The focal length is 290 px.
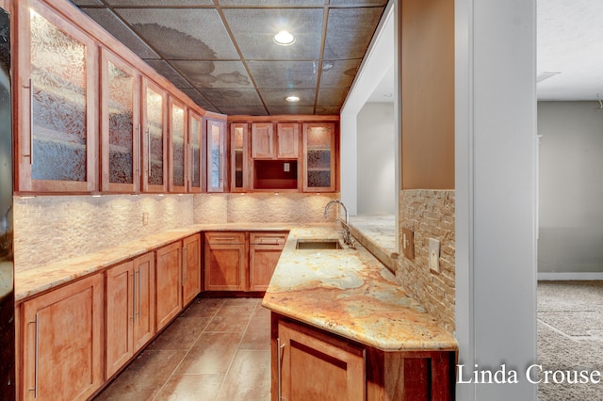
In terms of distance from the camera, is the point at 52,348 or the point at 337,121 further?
the point at 337,121

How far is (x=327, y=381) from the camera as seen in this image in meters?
1.13

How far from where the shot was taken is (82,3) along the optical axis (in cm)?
177

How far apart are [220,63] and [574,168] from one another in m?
5.33

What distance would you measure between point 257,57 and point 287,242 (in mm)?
1676

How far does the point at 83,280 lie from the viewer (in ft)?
5.87

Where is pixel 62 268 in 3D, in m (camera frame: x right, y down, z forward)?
(-1.50, 0.43, 1.85)

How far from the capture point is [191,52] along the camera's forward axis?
2.36m

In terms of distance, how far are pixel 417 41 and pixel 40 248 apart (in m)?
2.53

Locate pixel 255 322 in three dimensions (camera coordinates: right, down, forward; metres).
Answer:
(-0.50, 1.33, 3.22)

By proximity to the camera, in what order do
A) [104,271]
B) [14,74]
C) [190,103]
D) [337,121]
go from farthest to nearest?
[337,121] → [190,103] → [104,271] → [14,74]

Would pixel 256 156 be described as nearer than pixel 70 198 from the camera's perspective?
No

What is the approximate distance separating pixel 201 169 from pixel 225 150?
1.77 ft

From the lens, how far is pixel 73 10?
5.75ft

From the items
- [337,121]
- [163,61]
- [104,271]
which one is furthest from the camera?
[337,121]

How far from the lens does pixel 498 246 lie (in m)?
0.86

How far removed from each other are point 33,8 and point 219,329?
9.27 feet

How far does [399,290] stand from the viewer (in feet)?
4.69

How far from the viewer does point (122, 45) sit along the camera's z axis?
2215 mm

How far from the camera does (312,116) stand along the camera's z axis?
14.1 feet

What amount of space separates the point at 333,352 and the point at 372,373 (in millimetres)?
156

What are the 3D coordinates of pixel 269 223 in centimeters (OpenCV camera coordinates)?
(-49, 36, 456)

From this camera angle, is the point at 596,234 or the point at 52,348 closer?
the point at 52,348
